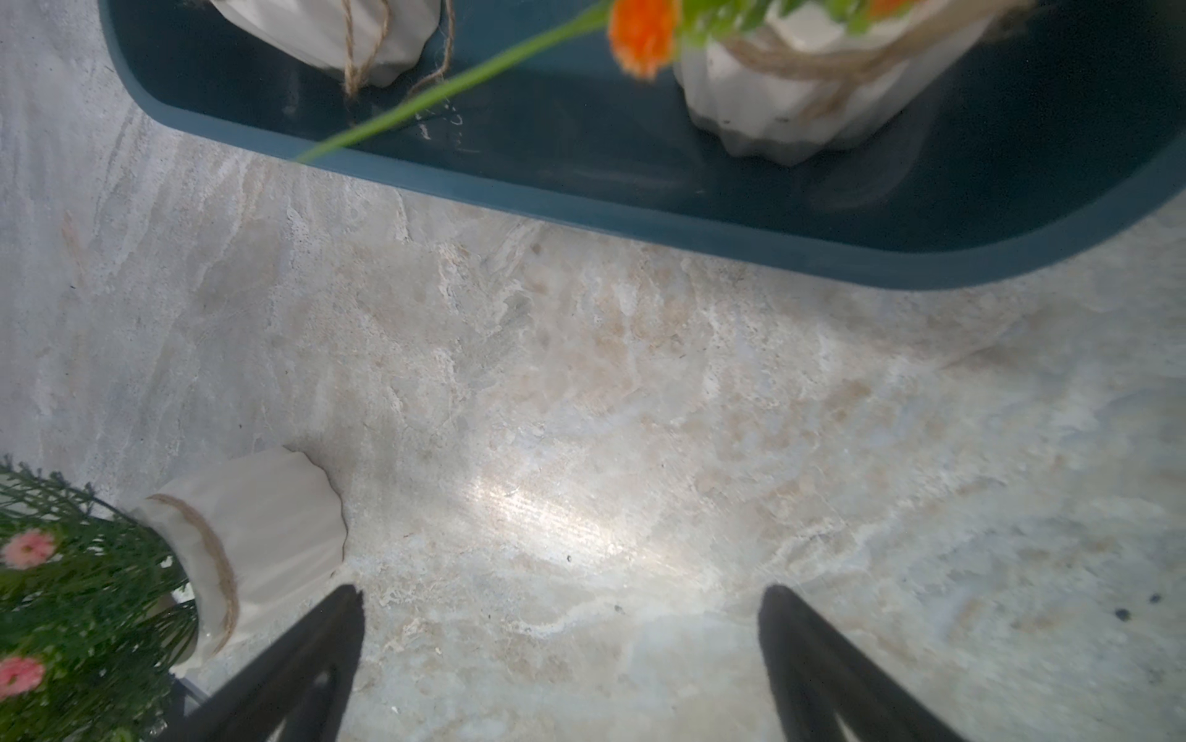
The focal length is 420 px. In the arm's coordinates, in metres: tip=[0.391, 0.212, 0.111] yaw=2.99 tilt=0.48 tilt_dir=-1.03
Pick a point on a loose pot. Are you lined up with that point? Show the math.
Loose pot: at (270, 514)
Spot straight below the gripper: (645, 466)
Offset right in the image ≈ -0.196 m
Offset up in the image ≈ -0.035 m
Image right, in the arm's axes = (cos(yaw), sin(yaw)) = (cos(2.99), sin(2.99)) = (-0.989, 0.151)
Image up, in the arm's axes = (-sin(yaw), cos(yaw)) = (-0.151, -0.989)
Move = offset right × image right + offset up × image up = -0.196 × (-0.989, 0.151) + (-0.035) × (-0.151, -0.989) = (0.199, 0.005) m
Goal = tip + move = (0.391, 0.212) + (0.199, 0.005) = (0.590, 0.217) m
Length of the move = √(0.199² + 0.005²) = 0.199 m
Lined up (within 0.02 m)? 0.199 ≥ 0.02, so no
